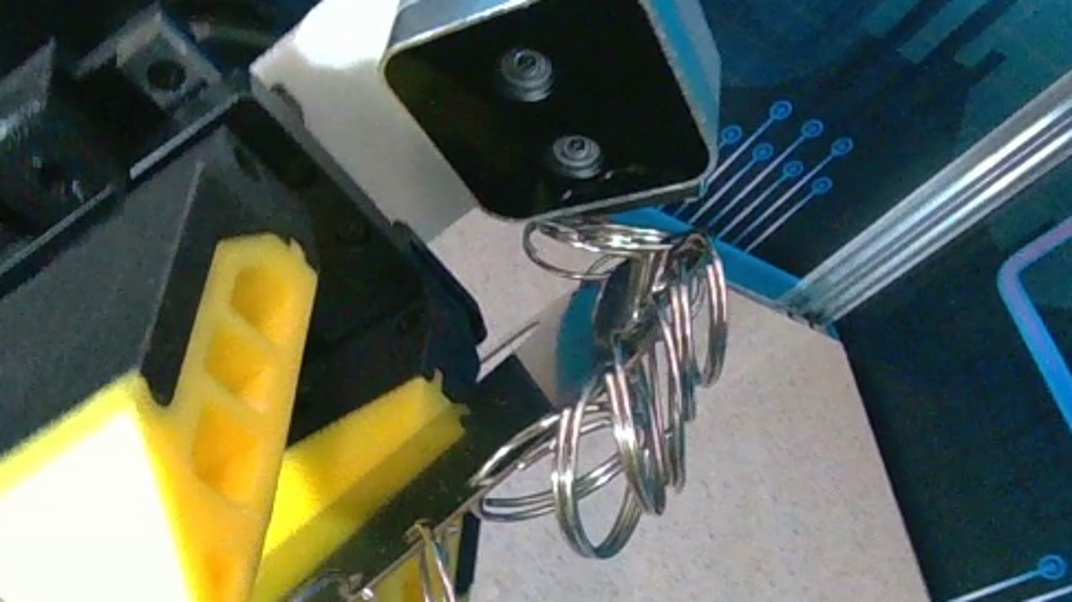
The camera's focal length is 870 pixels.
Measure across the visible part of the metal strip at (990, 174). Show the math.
True size: about 5.5 cm
Opposite edges: (970, 148), (1009, 199)
Size in pixels = sqrt((1009 - 970)^2 + (199 - 148)^2) = 64 px
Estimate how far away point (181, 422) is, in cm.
10.0
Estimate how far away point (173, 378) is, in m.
0.101
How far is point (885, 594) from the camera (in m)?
0.643
